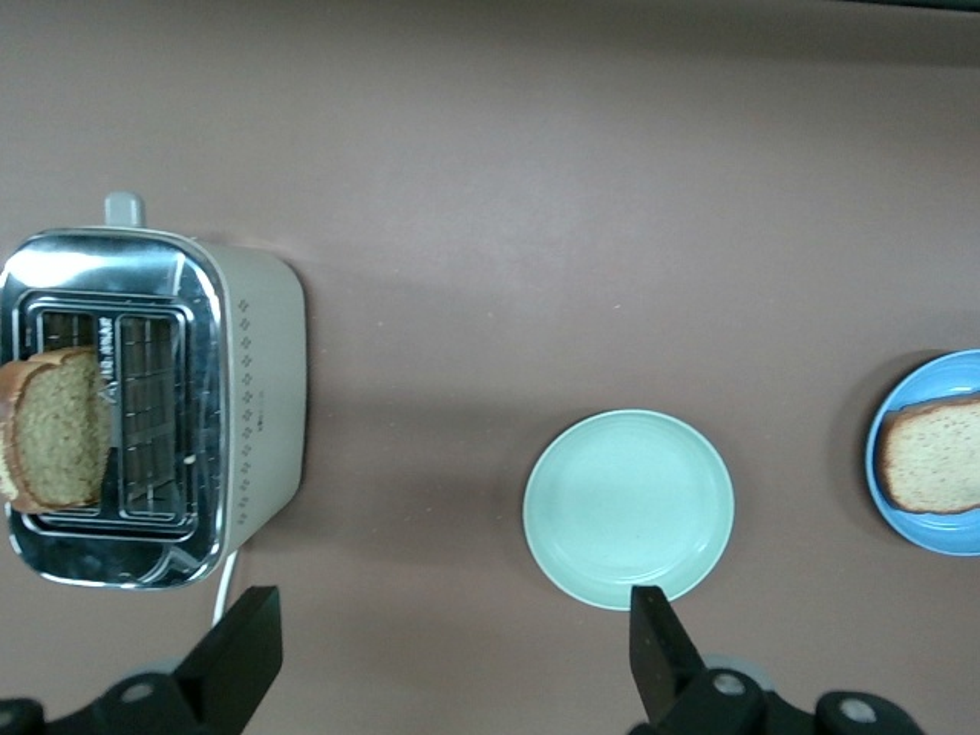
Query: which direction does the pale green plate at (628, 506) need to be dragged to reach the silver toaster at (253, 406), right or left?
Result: left
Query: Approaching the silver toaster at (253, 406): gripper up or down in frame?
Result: up
